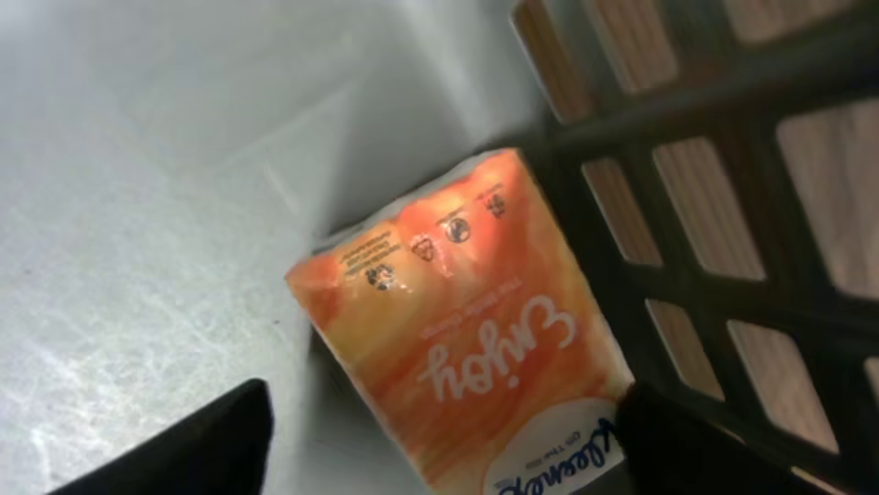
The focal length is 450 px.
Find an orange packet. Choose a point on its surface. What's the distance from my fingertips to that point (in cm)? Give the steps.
Where the fingertips would meet: pixel (437, 406), depth ≈ 9.5 cm
Orange packet: pixel (447, 301), depth ≈ 8.5 cm
Forward = object depth - fingertip depth = 8.5 - 9.5 = -1.0 cm
Right of the fingertips ≈ 0.2 cm
Down from the fingertips ≈ -2.4 cm
Total distance = sqrt(forward^2 + right^2 + down^2) = sqrt((-1.0)^2 + 0.2^2 + (-2.4)^2) = 2.6 cm
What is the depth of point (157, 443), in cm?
6.7
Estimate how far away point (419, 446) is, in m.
0.088
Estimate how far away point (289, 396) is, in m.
0.113
